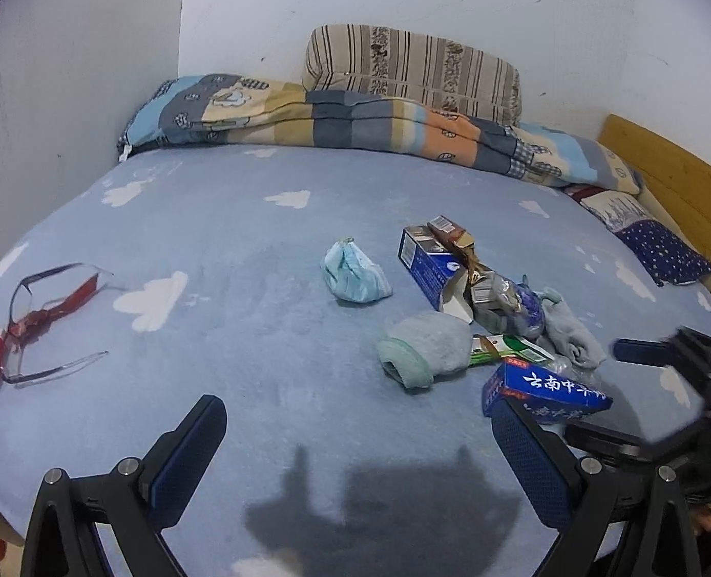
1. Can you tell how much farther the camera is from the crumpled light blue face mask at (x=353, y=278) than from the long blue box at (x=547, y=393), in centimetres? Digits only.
12.0
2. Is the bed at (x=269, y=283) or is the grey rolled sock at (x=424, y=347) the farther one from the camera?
bed
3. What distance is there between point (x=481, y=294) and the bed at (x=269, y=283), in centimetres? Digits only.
22.7
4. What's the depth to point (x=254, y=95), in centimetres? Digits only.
74.6
